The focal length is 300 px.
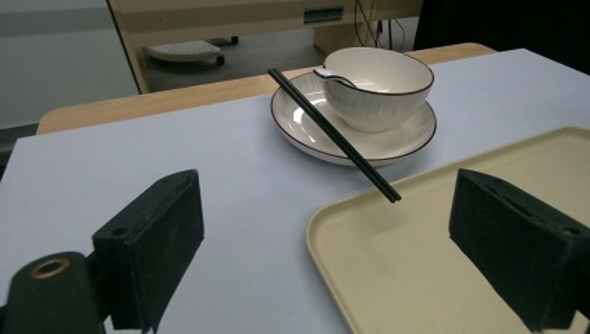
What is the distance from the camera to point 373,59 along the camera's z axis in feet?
1.18

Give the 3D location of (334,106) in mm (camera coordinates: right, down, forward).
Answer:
(41, -63, 314)

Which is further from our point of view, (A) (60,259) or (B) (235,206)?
(B) (235,206)

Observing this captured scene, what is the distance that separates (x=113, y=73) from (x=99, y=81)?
2.56 inches

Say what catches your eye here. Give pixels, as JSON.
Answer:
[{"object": "bowl", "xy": [377, 85]}]

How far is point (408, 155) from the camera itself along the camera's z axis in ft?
0.92

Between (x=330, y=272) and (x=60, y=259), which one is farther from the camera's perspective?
(x=330, y=272)

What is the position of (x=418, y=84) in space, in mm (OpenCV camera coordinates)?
(135, -91, 330)

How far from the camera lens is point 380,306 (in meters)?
0.20

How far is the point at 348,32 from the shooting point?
1.73 metres

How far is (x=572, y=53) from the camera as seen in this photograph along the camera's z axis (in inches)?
33.93

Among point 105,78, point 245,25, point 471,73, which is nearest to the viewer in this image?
point 471,73

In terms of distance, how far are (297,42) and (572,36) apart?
5.175ft

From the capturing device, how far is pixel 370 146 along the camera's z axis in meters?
0.32

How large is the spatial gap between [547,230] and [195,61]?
2.00 m

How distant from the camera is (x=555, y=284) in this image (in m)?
0.06

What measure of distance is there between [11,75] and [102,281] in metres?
1.45

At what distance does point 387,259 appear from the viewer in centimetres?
23.0
